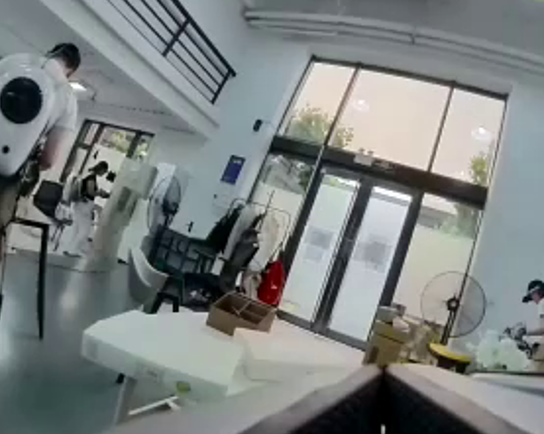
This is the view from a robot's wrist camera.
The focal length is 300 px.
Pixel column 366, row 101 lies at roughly 14.5 ft from the camera.
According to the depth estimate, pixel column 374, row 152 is 13.6 ft from the camera.
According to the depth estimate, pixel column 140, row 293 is 5.6 ft from the camera.
